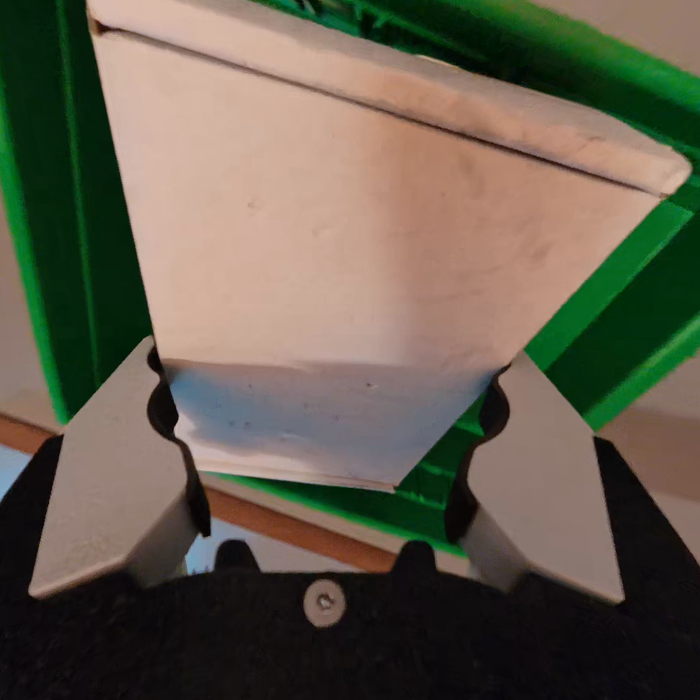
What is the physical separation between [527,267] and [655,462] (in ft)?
1.016

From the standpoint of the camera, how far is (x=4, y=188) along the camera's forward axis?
113mm

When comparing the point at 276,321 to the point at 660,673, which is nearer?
the point at 660,673

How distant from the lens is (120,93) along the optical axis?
0.197 ft

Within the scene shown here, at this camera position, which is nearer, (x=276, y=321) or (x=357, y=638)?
(x=357, y=638)

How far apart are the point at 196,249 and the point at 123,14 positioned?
0.039 metres

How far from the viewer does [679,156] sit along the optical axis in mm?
70

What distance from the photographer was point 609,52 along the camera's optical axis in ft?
0.287

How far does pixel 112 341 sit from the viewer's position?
190 millimetres

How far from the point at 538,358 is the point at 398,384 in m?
0.173

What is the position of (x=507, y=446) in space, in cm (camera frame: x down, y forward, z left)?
(2.2, 8.2, -3.6)

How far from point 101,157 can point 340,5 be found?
0.108 m

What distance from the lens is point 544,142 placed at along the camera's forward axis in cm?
6.6

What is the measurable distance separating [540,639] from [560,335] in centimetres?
22.2

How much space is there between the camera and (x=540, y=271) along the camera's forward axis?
0.085 metres

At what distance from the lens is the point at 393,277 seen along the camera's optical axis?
0.281ft

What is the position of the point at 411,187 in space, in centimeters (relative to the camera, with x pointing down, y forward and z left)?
(-3.2, 7.1, -1.2)

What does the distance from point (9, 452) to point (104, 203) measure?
13.50 inches

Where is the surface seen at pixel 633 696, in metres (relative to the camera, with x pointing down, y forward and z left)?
(0.044, 0.045, -0.036)

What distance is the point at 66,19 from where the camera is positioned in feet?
0.361
